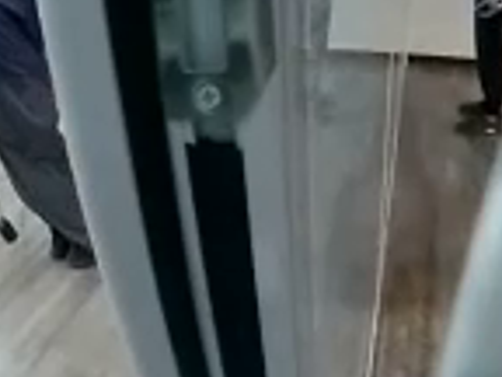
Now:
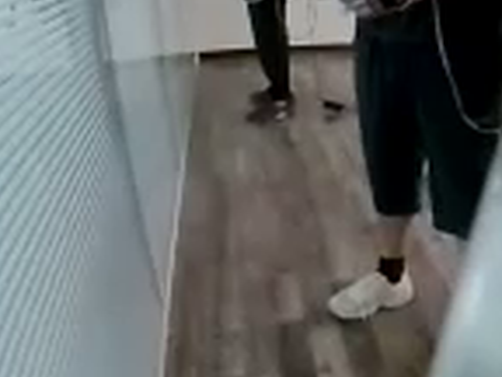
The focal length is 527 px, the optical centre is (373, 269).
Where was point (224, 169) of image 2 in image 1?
[435, 176]
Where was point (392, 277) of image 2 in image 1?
out of view
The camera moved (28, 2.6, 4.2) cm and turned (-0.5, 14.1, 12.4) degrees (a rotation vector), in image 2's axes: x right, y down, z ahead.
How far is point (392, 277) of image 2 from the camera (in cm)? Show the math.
In image 1: out of view, so can't triangulate
Depth ≈ 166.1 cm
